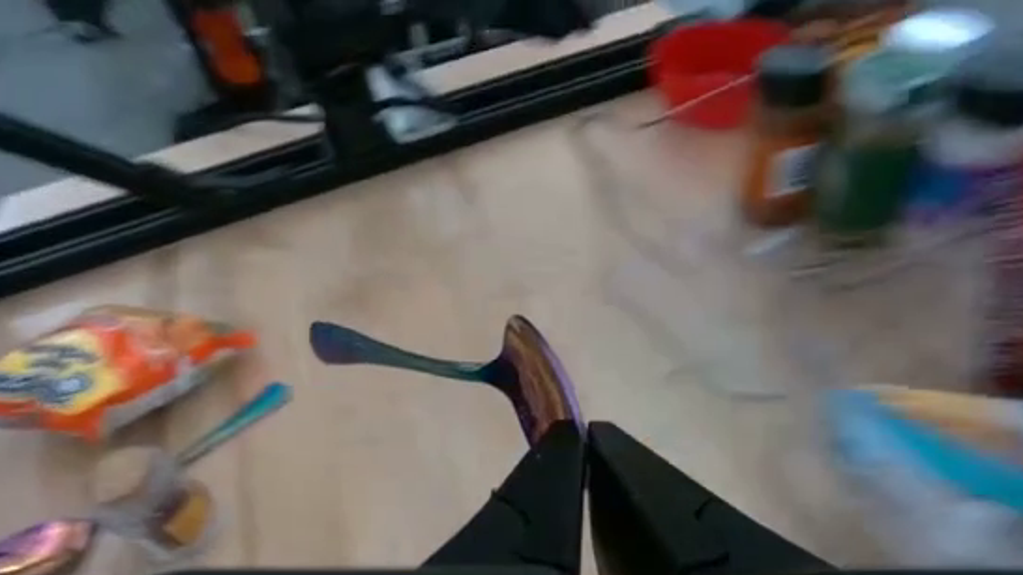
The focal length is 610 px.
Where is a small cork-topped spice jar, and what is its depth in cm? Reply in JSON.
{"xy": [154, 506], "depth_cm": 28.5}
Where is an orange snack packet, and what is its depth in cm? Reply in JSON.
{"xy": [117, 364], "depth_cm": 34.0}
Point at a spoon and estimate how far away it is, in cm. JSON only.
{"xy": [45, 545], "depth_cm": 30.8}
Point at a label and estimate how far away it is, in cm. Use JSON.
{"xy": [791, 165], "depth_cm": 38.1}
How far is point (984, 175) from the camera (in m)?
0.325
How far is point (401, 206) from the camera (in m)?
0.496
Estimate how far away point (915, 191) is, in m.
0.368
